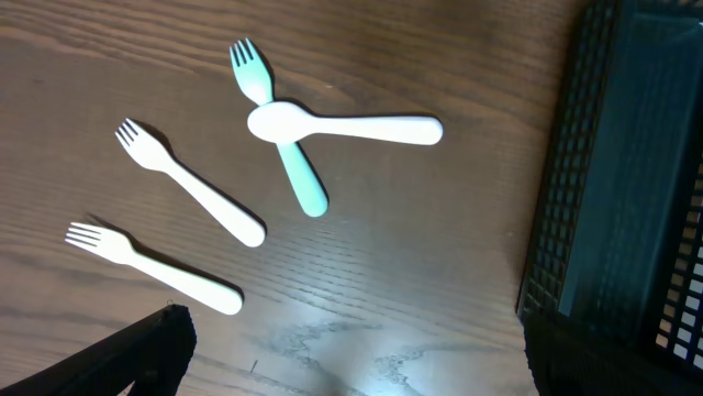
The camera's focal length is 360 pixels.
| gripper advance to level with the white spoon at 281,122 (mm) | 220 |
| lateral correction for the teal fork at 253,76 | left |
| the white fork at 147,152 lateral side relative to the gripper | left |
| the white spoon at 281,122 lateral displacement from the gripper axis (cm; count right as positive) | -6.0 |
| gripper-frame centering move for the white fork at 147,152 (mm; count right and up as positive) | -178, -26 |
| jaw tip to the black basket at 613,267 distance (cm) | 28.6 |
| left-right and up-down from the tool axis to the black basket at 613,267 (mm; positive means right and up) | 210, -104 |
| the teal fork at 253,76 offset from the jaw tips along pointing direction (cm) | 23.4 |
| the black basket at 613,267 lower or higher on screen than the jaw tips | higher |
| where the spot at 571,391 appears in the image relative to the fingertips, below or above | below |
